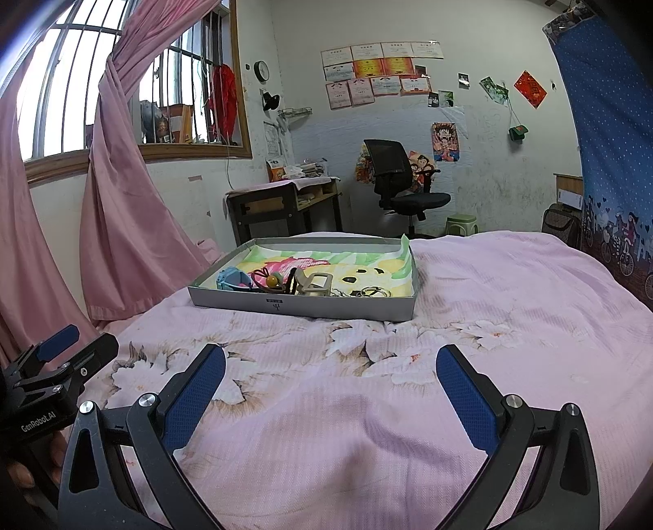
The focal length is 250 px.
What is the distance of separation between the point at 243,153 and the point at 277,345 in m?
1.460

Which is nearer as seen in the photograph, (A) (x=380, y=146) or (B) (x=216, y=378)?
(B) (x=216, y=378)

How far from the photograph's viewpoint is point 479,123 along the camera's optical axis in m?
1.650

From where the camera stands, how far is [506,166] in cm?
172.7

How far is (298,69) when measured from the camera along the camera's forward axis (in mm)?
1800

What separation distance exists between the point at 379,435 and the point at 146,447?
5.44 inches

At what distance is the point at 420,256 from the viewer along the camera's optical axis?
1.628 feet

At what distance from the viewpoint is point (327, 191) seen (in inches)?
75.24

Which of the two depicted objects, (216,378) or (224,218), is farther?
(224,218)

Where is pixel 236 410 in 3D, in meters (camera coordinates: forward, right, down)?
(0.167, -0.072, 0.106)

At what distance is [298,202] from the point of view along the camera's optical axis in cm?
125.3

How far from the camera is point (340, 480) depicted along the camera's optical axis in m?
0.107

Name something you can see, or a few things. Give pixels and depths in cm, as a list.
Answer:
- bed [489,285]: 33.8 cm

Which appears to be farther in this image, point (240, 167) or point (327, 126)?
point (327, 126)

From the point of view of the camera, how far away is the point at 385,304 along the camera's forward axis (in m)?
0.294

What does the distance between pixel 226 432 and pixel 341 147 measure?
2.304m

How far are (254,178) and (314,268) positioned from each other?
130.5 cm

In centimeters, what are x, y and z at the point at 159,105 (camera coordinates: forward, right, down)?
(73.6, -75.6, -76.1)
